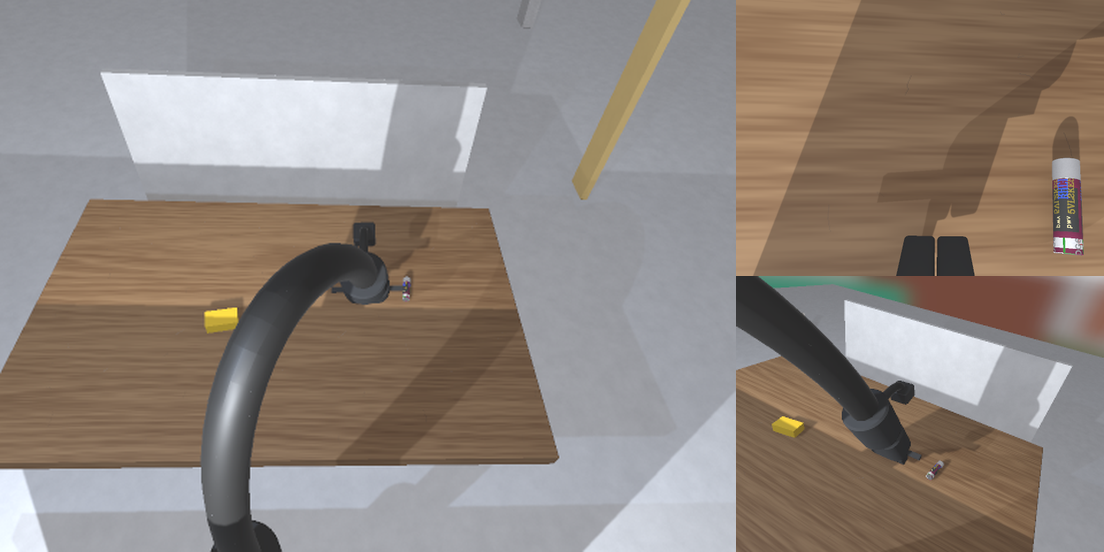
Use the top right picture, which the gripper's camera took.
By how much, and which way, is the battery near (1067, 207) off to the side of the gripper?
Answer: 0.068 metres to the right, approximately.
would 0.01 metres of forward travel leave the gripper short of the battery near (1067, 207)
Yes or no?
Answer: Yes
